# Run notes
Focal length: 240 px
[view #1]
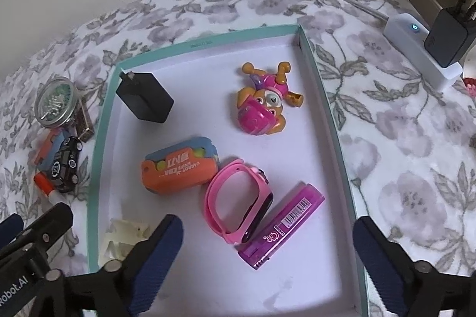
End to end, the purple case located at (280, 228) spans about 8cm.
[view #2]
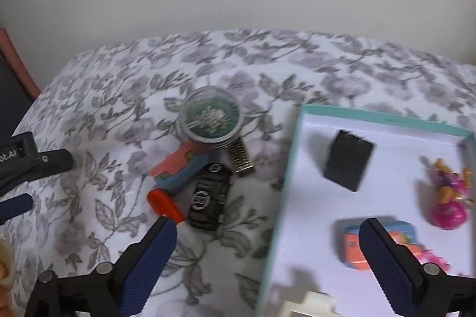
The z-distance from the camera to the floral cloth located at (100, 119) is 35cm.
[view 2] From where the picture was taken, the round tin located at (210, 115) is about 25cm away.
